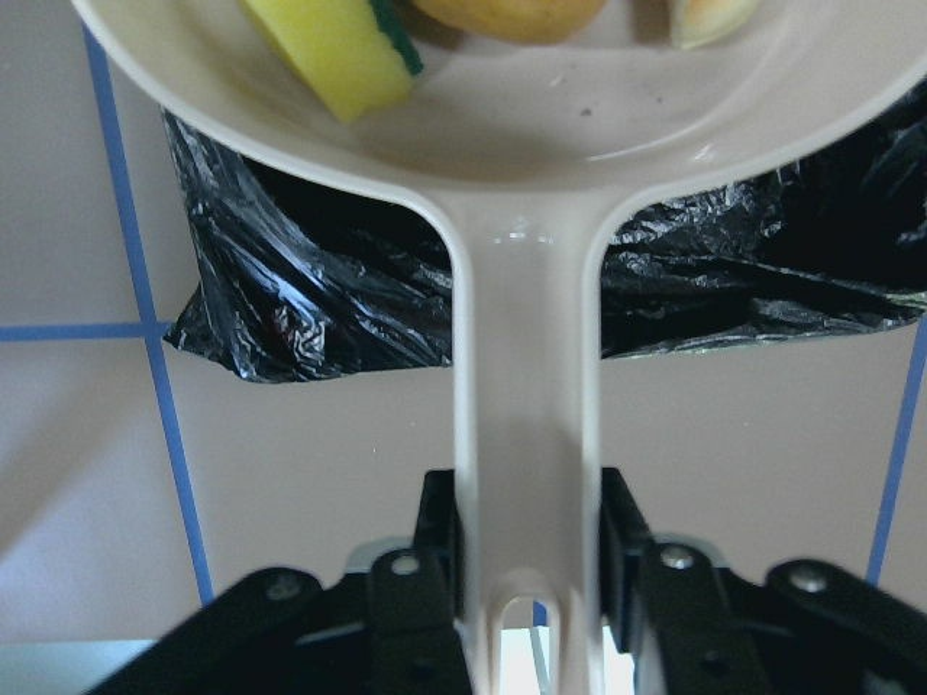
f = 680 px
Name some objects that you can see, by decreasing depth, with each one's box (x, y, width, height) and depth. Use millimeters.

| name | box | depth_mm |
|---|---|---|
| black plastic bag | [165, 81, 762, 301] | 310 |
| yellow sponge | [240, 0, 181, 122] | 181 |

